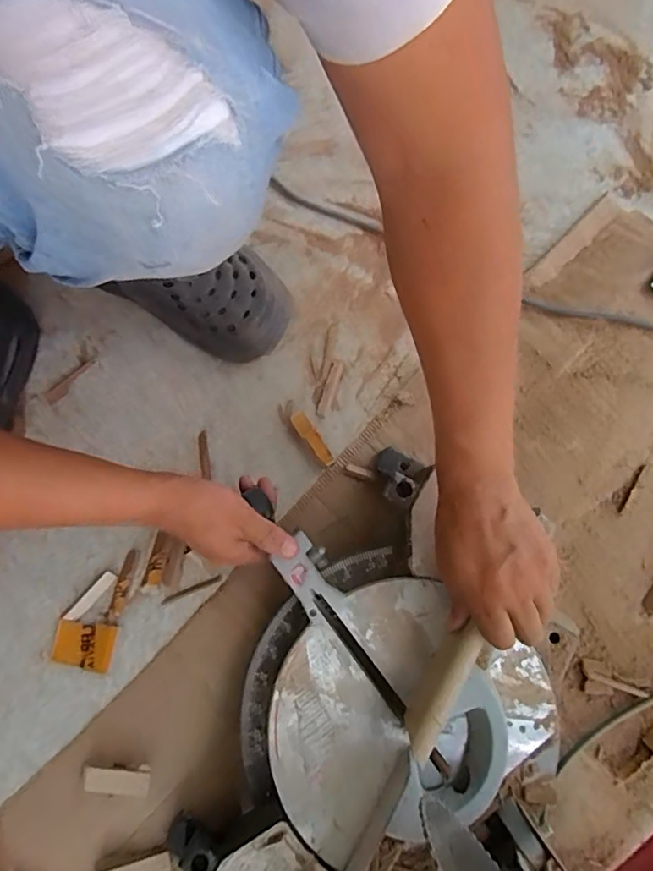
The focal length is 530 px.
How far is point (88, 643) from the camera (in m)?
0.54
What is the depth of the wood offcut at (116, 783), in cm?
51.9
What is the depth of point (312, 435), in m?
0.59
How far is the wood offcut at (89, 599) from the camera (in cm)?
56.0
